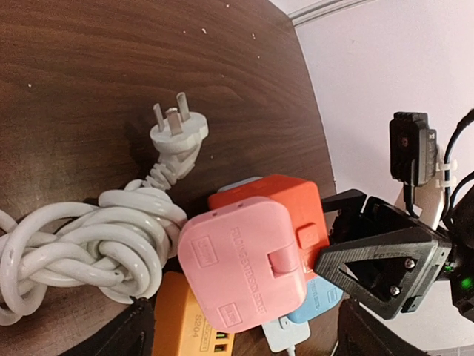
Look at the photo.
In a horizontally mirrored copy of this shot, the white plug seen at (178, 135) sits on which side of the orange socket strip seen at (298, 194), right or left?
Right.
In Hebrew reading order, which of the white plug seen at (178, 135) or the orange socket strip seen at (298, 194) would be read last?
The white plug.
